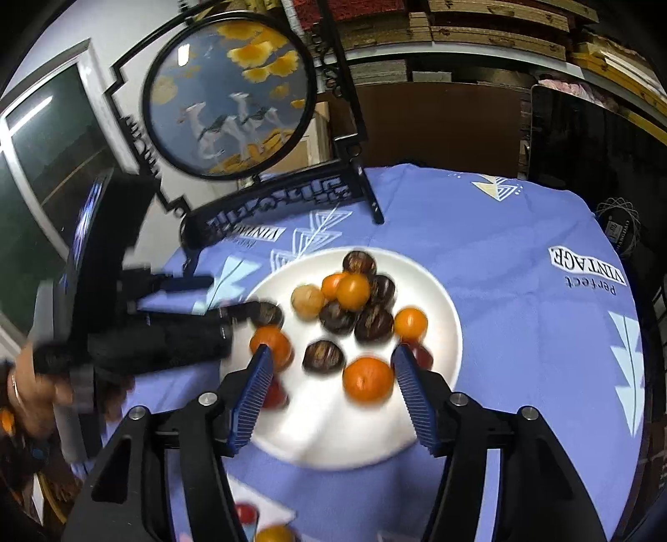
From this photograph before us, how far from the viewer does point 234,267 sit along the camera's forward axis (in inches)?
16.60

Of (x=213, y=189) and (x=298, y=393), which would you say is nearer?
(x=298, y=393)

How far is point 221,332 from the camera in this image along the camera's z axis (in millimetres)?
134

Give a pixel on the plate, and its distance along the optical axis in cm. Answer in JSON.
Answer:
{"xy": [442, 300], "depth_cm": 25.0}

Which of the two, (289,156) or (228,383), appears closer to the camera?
(228,383)

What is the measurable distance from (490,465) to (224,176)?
540mm

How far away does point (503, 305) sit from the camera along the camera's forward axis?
0.817 feet

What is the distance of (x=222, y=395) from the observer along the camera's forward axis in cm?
8.3

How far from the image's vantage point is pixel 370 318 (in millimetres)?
254

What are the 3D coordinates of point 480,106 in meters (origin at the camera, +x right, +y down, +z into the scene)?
(0.539, -0.657, 0.670)

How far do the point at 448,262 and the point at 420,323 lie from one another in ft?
0.401

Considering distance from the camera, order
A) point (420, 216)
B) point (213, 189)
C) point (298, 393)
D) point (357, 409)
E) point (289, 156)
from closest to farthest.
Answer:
1. point (357, 409)
2. point (298, 393)
3. point (420, 216)
4. point (289, 156)
5. point (213, 189)

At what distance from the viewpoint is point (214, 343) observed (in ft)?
0.428

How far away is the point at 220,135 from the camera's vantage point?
0.341 m

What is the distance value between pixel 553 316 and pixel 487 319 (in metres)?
0.091

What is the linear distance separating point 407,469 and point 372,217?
1.221 ft

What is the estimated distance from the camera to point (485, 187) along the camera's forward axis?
405 mm

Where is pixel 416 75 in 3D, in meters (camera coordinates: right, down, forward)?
(0.325, -0.828, 0.733)

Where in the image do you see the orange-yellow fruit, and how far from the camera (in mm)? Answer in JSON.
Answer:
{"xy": [352, 292], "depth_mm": 259}
